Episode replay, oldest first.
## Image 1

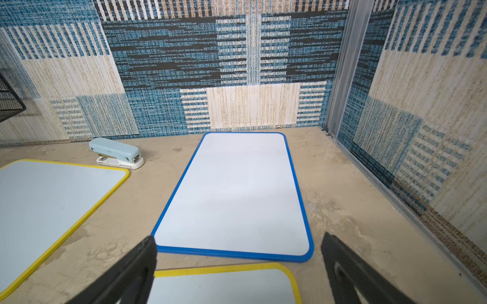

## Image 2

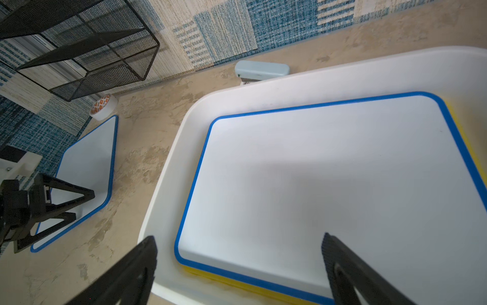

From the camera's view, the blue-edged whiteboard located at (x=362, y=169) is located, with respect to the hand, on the right.
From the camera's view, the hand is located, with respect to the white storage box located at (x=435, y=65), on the left.
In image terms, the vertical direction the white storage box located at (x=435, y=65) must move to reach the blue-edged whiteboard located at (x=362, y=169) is down.
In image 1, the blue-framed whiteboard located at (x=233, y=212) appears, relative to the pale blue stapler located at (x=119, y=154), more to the right.
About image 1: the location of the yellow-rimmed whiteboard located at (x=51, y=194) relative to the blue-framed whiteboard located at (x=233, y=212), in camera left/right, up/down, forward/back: 0.327 m to the left, 0.015 m up and 0.046 m forward
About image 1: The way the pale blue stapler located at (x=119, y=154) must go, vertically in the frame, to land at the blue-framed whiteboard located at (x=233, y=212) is down.
